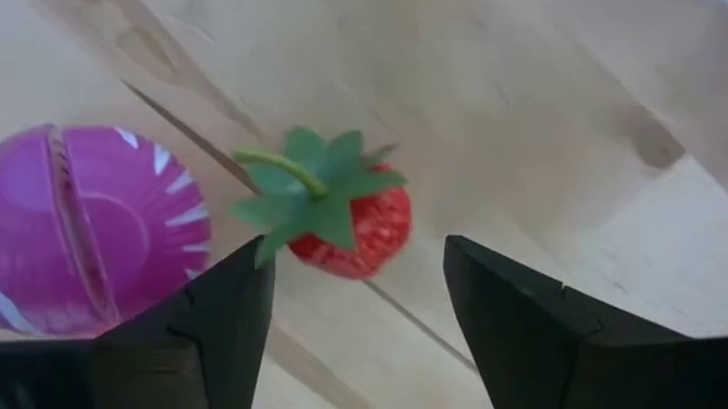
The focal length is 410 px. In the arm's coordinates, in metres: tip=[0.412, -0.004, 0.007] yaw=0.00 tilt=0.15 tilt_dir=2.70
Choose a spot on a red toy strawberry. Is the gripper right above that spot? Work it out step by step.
Red toy strawberry: at (332, 207)
Going straight down, the gripper lands at: (372, 254)
Error right in the image ≈ -0.011 m
Error up in the image ≈ 0.013 m
Image right, in the arm's axes = (cos(yaw), sin(yaw)) = (cos(0.00), sin(0.00)) = (1.000, 0.000)
Image up, in the arm's axes = (-sin(yaw), cos(yaw)) = (0.000, 1.000)
Move = error right × image right + error up × image up = -0.011 × (1.000, 0.000) + 0.013 × (0.000, 1.000) = (-0.011, 0.013) m
New position = tip + move = (0.412, -0.004) + (-0.011, 0.013) = (0.401, 0.009) m
Distance to move = √((-0.011)² + 0.013²) = 0.017 m
Lined up (within 0.02 m)? 0.017 < 0.02, so yes
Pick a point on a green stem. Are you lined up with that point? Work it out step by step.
Green stem: at (247, 155)
Going straight down, the gripper lands at: (372, 254)
Error right in the image ≈ -0.036 m
Error up in the image ≈ 0.024 m
Image right, in the arm's axes = (cos(yaw), sin(yaw)) = (cos(0.00), sin(0.00)) = (1.000, 0.000)
Image up, in the arm's axes = (-sin(yaw), cos(yaw)) = (0.000, 1.000)
Move = error right × image right + error up × image up = -0.036 × (1.000, 0.000) + 0.024 × (0.000, 1.000) = (-0.036, 0.024) m
New position = tip + move = (0.412, -0.004) + (-0.036, 0.024) = (0.376, 0.020) m
Distance to move = √((-0.036)² + 0.024²) = 0.043 m
Lined up (within 0.02 m)? 0.043 ≥ 0.02, so no
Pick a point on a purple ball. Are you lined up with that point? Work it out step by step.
Purple ball: at (75, 216)
Going straight down, the gripper lands at: (372, 254)
Error right in the image ≈ -0.060 m
Error up in the image ≈ 0.019 m
Image right, in the arm's axes = (cos(yaw), sin(yaw)) = (cos(0.00), sin(0.00)) = (1.000, 0.000)
Image up, in the arm's axes = (-sin(yaw), cos(yaw)) = (0.000, 1.000)
Move = error right × image right + error up × image up = -0.060 × (1.000, 0.000) + 0.019 × (0.000, 1.000) = (-0.060, 0.019) m
New position = tip + move = (0.412, -0.004) + (-0.060, 0.019) = (0.352, 0.015) m
Distance to move = √((-0.060)² + 0.019²) = 0.063 m
Lined up (within 0.02 m)? 0.063 ≥ 0.02, so no
